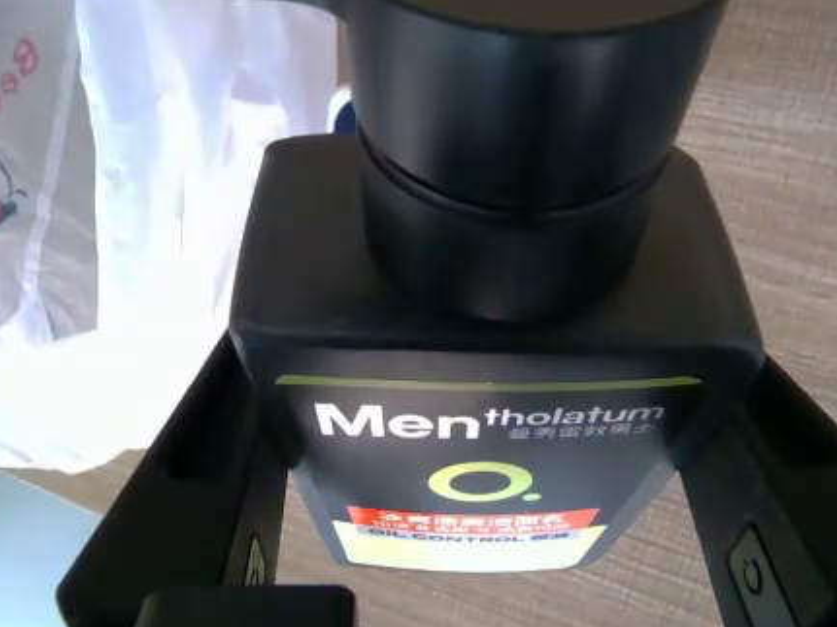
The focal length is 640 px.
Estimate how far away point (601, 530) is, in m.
0.12
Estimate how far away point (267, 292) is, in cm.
8.0
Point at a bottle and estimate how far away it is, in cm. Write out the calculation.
Pixel: (492, 327)
Edge pixels: (238, 279), (730, 249)
Span in pixels = √((730 − 238)² + (279 − 249)²) = 493 px
Real span ≈ 6.6 cm
Distance = focal length × real span ÷ span in pixels = 640 × 6.6 ÷ 493 = 8.6 cm
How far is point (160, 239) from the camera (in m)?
0.21
